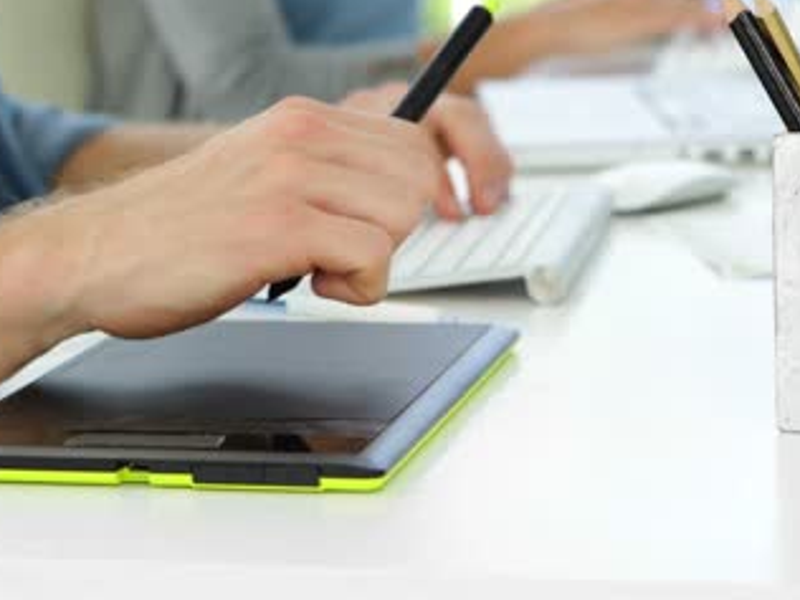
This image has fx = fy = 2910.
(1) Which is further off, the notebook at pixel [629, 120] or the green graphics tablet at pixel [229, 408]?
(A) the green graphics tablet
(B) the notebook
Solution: (B) the notebook
